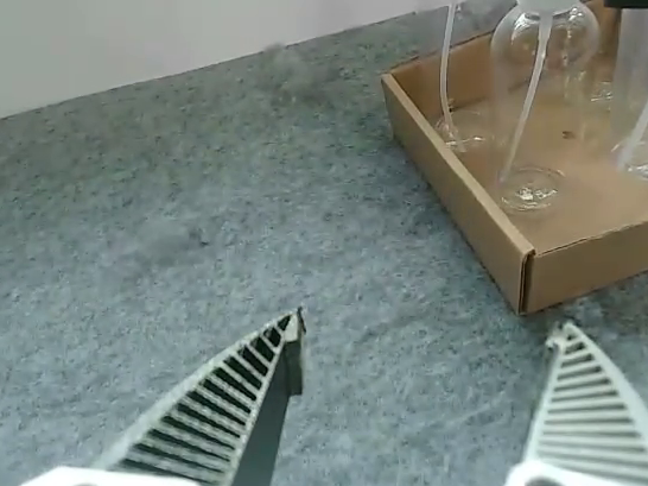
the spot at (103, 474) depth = 8.1 centimeters
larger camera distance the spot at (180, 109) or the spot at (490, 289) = The spot at (180, 109)
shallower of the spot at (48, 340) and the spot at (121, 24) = The spot at (48, 340)
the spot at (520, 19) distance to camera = 20.6 centimeters
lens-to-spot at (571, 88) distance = 32.1 centimeters
